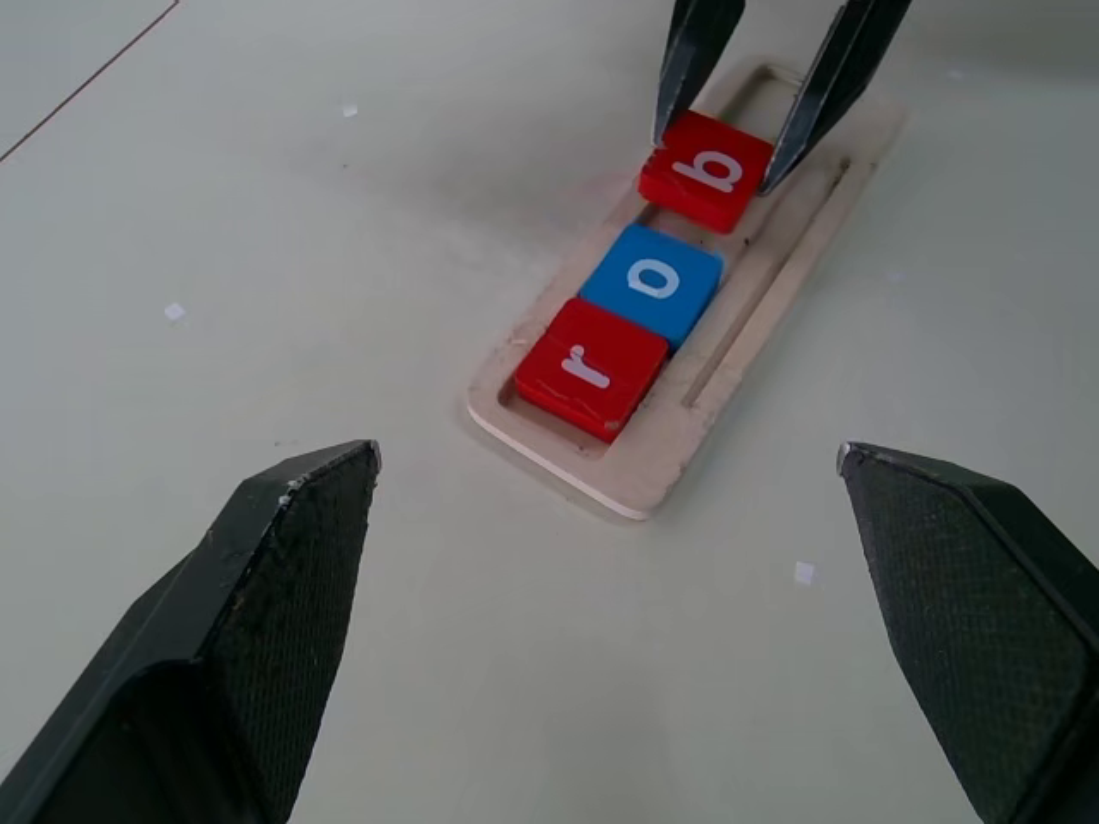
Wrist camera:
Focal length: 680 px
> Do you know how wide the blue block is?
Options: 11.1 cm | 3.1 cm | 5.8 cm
3.1 cm
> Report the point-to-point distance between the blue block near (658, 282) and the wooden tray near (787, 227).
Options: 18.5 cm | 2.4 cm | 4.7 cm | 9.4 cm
4.7 cm
